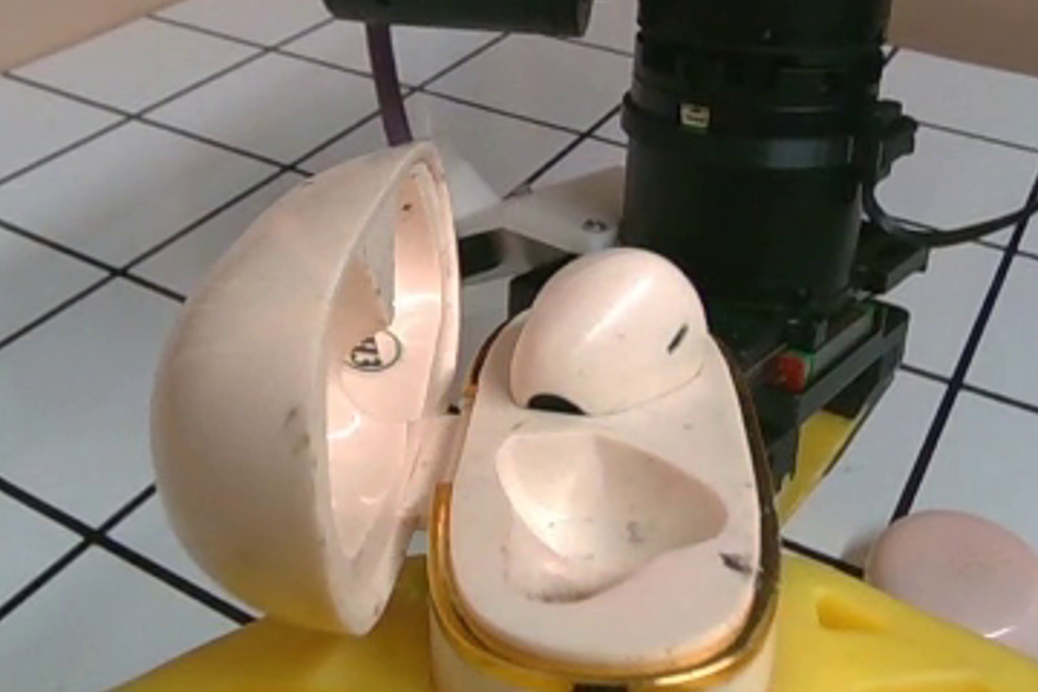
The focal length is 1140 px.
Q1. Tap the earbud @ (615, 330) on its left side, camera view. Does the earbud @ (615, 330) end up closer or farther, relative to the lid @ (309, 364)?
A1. farther

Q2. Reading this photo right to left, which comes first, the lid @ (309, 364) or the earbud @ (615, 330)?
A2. the earbud

